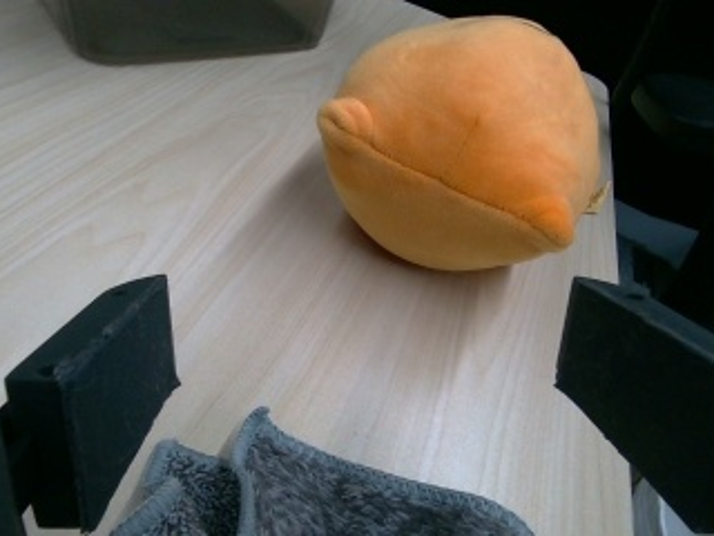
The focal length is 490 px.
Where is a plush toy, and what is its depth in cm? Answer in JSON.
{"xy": [465, 135], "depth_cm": 18.4}
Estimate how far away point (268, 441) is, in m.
0.160
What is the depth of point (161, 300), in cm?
9.2
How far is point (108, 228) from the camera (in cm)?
22.5
